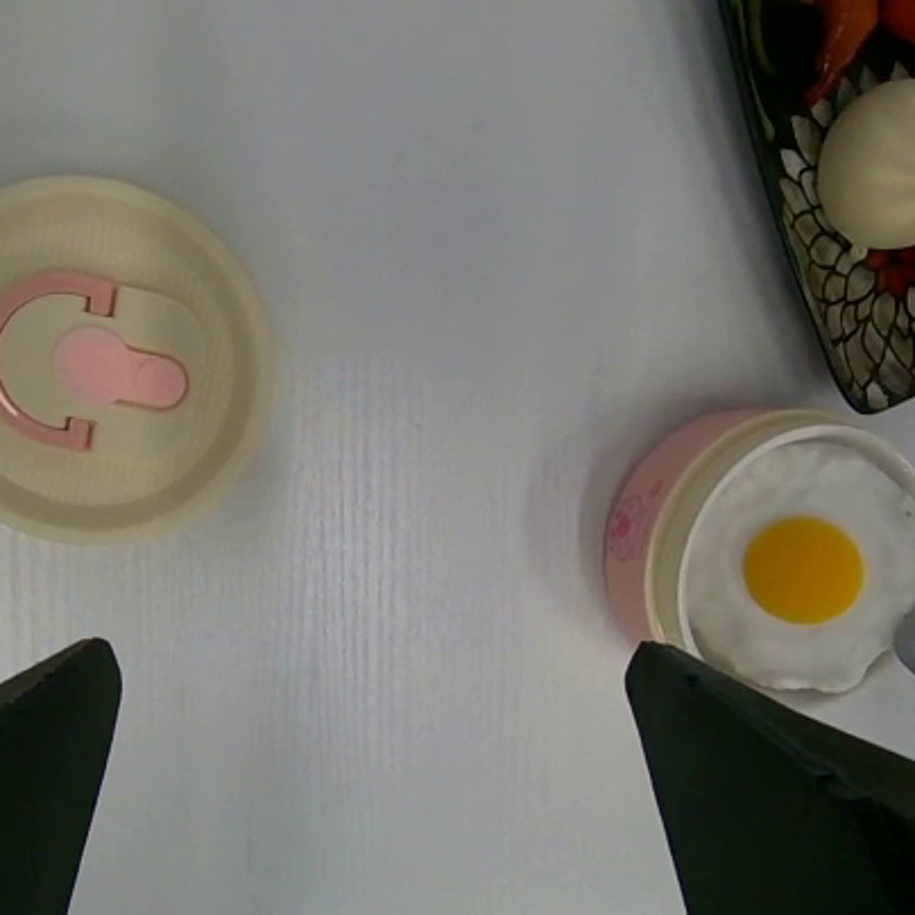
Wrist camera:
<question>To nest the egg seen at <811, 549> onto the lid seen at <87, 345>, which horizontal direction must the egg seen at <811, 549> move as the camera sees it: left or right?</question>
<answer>left</answer>
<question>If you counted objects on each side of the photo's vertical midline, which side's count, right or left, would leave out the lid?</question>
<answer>right</answer>
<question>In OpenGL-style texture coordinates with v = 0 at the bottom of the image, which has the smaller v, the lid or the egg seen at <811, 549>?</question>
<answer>the egg</answer>
